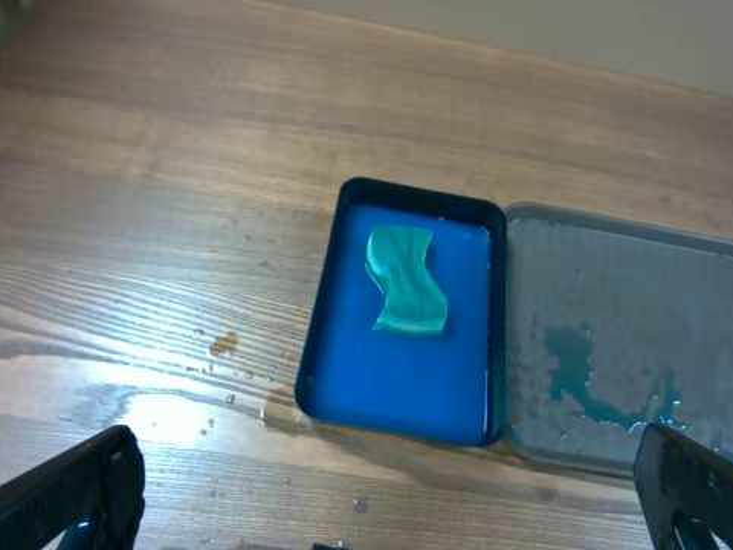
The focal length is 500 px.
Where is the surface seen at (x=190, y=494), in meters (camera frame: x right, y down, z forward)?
(-0.145, 0.181, 0.414)

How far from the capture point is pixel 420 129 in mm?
652

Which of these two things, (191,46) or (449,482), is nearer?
(449,482)

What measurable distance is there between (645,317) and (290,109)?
49.7cm

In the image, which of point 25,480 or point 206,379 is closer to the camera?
point 25,480

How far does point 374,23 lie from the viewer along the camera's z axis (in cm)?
75.8

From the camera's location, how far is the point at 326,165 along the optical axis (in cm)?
60.4

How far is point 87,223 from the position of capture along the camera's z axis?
53.3 cm

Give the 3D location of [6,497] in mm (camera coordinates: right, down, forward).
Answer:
(-48, 30, 68)

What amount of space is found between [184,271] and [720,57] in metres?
0.810

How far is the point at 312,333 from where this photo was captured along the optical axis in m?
0.479

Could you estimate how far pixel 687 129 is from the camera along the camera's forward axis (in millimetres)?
707

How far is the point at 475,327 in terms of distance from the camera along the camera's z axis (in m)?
0.507

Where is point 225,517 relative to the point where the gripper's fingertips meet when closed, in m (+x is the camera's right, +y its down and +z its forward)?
(-0.119, 0.164, 0.313)

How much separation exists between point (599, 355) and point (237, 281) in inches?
15.08

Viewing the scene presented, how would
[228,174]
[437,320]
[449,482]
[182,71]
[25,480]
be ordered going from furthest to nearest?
[182,71], [228,174], [437,320], [449,482], [25,480]

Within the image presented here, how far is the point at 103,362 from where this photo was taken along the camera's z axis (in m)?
0.460

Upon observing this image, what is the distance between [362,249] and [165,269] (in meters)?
0.204

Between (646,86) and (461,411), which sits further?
(646,86)

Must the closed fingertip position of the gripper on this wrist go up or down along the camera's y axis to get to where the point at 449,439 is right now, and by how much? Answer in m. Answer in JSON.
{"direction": "down", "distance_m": 0.117}

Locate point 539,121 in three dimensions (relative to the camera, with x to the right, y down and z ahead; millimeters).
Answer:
(243, -215, 681)

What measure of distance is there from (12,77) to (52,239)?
267 mm

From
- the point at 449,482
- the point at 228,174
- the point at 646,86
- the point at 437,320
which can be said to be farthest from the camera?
the point at 646,86

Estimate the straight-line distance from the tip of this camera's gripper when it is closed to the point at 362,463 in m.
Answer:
0.367

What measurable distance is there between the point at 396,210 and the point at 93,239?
0.323 metres

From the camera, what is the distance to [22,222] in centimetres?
52.7

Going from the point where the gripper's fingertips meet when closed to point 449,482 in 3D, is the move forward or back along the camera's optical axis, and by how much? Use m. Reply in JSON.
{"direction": "forward", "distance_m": 0.338}
